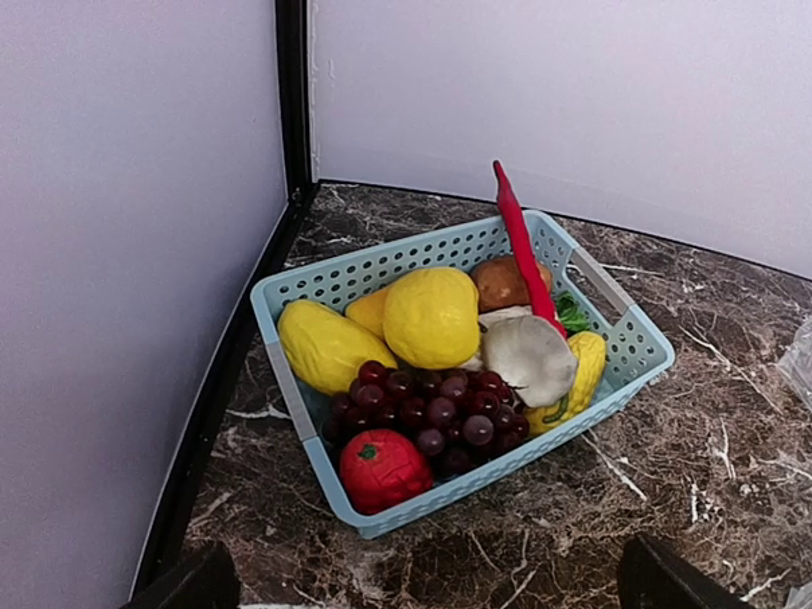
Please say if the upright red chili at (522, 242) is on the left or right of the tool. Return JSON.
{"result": "right"}
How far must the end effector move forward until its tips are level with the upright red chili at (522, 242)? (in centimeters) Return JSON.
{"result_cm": 33.3}
